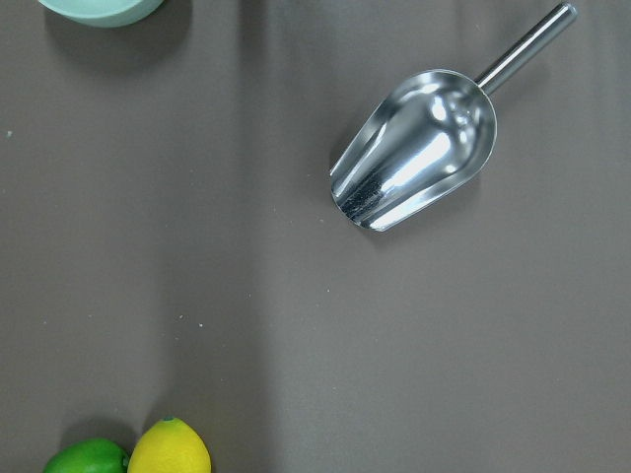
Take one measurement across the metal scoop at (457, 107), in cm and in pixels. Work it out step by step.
Real span ≈ 8.3 cm
Opposite edges: (423, 72), (493, 146)
Apparent span = √((493 − 423)² + (146 − 72)²) = 102 px
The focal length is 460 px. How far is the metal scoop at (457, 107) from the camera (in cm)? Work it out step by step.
Distance from the camera = focal length × real span ÷ apparent span = 460 × 8.3 ÷ 102 = 37.4 cm
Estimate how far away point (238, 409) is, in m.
0.405
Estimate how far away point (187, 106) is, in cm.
41.1
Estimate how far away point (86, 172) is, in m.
0.411
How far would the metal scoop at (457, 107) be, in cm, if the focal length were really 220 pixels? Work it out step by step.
Distance from the camera = focal length × real span ÷ apparent span = 220 × 8.3 ÷ 102 = 17.9 cm
